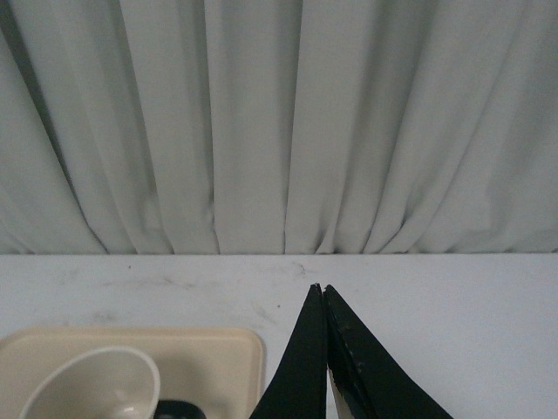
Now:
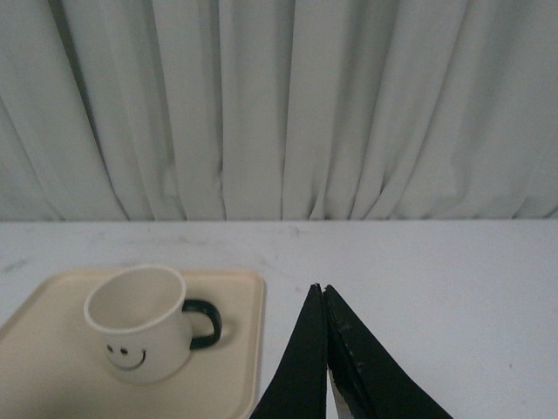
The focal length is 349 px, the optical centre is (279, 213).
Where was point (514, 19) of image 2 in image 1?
out of view
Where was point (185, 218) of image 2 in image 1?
[172, 252]
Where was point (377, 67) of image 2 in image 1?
[403, 81]
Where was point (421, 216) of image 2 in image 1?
[446, 250]
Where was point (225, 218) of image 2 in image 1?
[218, 252]
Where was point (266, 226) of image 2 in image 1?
[266, 262]
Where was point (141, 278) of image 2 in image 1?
[104, 364]
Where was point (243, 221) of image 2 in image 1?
[240, 255]
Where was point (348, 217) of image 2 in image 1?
[361, 251]
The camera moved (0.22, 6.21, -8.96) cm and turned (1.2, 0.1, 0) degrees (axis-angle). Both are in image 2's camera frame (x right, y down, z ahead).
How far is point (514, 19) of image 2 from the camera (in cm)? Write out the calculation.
Match in image 1: out of view, so can't triangulate
Estimated depth ≈ 43.1 cm
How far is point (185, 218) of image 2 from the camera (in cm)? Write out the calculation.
Match in image 1: (172, 252)
Lens distortion: small
Corrected for the turn = (172, 252) rotated by (-1.2, -0.1, 0) degrees = (171, 259)
Parallax in y = 259 − 218 = 41 px
Pixels from centre = 259 − 213 = 46 px
Depth = (focal length × move down − pixels from centre × move ahead) ÷ parallax = (349 × 6.21 − 46 × (-8.96)) ÷ 41 = (2167.29 − (-412.16)) ÷ 41 = 2579.45 ÷ 41 = 62.9 cm
